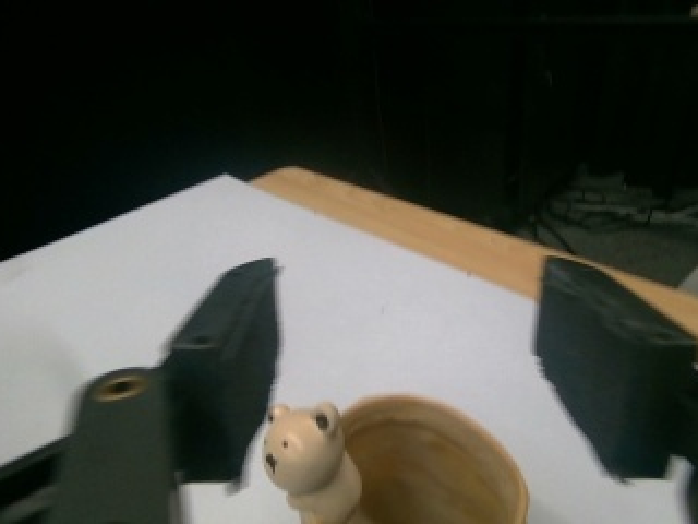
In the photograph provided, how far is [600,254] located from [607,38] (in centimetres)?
86.4

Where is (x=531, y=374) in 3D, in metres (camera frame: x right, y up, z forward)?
(0.113, -0.070, 0.289)

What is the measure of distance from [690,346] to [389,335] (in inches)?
10.92

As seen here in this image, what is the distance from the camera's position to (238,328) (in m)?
0.075

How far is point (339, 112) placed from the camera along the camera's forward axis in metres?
1.563

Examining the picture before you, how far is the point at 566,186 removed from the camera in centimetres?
191.8

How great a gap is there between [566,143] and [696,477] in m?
1.908

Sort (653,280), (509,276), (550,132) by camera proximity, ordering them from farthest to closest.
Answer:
(550,132)
(653,280)
(509,276)

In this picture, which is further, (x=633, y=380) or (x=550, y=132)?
(x=550, y=132)

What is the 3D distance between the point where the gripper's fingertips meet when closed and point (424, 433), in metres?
0.102

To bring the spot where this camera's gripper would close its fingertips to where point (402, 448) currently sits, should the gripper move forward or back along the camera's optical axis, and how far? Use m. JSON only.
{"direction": "forward", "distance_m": 0.088}

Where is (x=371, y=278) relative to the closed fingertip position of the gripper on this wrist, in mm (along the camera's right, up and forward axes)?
(7, -7, 288)

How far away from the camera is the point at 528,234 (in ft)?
5.612

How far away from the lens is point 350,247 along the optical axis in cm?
44.6

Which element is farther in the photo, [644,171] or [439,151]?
[644,171]

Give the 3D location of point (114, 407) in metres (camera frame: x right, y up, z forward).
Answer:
(-0.030, -0.018, 0.061)

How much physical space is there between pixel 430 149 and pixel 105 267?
1249 millimetres

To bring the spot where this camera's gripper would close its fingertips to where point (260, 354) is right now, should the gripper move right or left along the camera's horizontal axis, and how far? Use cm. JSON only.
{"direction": "left", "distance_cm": 2.8}

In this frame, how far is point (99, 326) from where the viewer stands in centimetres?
39.1

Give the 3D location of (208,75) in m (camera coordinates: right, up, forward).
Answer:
(-0.358, 0.477, 1.221)

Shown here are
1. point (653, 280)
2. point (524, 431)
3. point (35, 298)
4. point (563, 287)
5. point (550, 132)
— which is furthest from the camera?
point (550, 132)

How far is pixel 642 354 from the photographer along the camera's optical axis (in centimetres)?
6.4

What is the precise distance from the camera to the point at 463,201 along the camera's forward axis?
5.332 ft

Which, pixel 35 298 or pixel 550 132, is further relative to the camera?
pixel 550 132

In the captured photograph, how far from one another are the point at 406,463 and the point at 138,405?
167 millimetres

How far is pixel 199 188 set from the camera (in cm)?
61.9

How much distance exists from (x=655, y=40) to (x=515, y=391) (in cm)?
86.9
